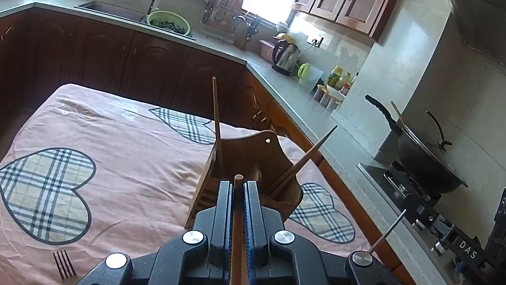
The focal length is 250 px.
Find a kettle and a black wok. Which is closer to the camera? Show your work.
Kettle: pixel (287, 53), depth ~ 167.6 cm
Black wok: pixel (420, 154), depth ~ 64.0 cm
Comparison: 64.0 < 167.6
Closer to the camera: black wok
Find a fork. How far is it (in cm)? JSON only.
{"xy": [63, 264], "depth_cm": 22.1}
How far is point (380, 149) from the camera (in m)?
0.954
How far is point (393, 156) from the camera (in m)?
0.972
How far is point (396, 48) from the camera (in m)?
0.950
